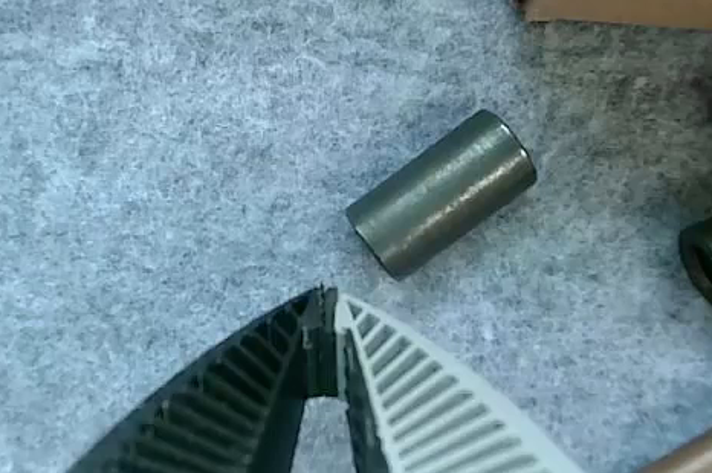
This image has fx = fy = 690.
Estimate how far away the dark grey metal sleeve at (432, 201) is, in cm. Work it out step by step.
Physical size ≈ 3.3 cm
Edges: (370, 248), (517, 138)
Size in the image = sqrt((517 - 370)^2 + (248 - 138)^2) = 184 px
Distance from the camera = focal length * physical size / size in the image = 690 * 3.3 / 184 = 12.4 cm
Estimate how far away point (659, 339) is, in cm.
13.4
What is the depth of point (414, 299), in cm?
13.8
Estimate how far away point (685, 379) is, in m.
0.134
